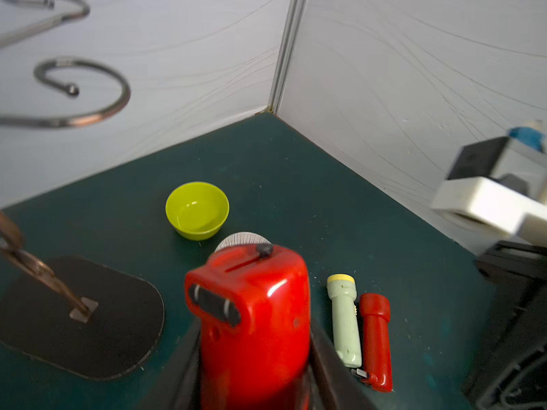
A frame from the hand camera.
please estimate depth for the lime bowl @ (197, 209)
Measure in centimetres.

44.9 cm.

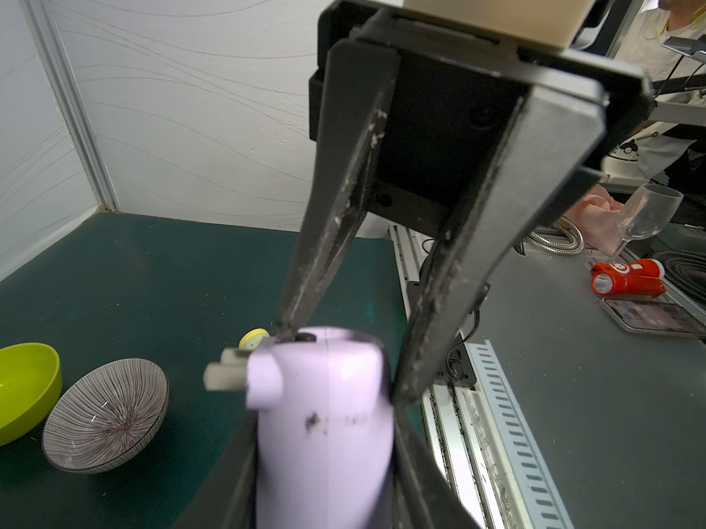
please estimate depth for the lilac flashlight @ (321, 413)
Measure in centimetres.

7.0 cm.

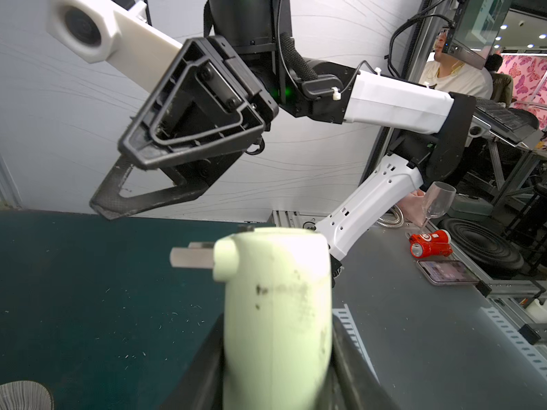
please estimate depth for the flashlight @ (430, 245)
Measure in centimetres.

65.2 cm.

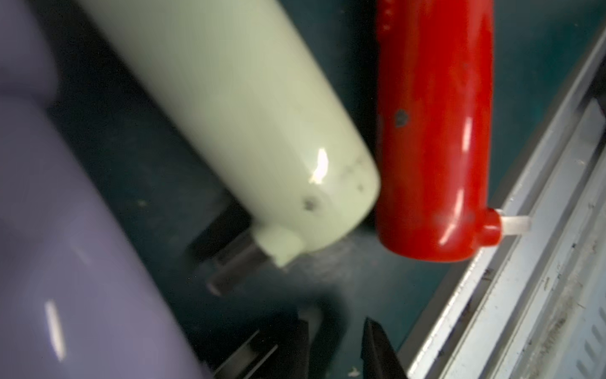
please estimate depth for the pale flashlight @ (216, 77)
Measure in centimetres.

6.0 cm.

